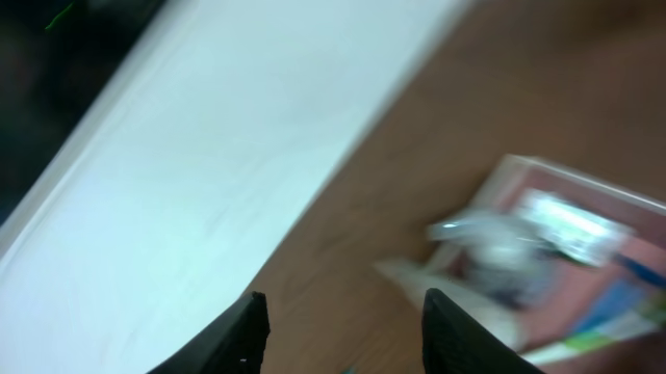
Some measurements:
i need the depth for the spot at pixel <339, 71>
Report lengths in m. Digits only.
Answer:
0.59
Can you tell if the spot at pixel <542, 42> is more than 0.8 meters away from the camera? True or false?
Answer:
False
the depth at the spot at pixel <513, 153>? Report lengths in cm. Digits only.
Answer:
46
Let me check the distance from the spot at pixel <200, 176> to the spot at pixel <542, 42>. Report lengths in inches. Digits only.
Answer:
23
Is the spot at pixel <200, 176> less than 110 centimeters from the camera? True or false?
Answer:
True
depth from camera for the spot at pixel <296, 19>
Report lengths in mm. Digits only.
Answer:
519
